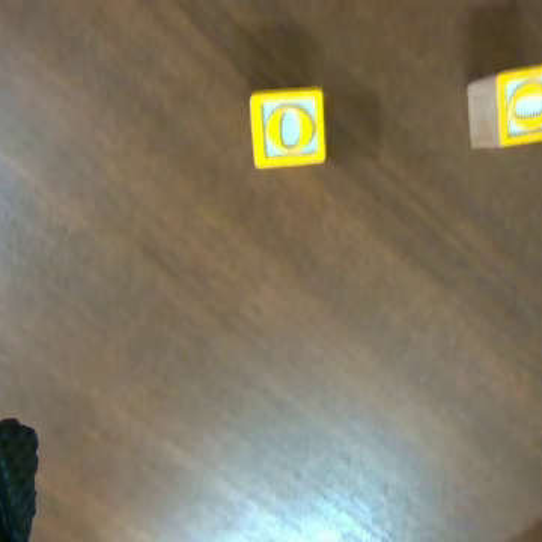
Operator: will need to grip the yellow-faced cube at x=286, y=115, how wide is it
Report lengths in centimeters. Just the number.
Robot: 3.1
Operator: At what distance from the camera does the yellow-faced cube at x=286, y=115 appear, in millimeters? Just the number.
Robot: 206
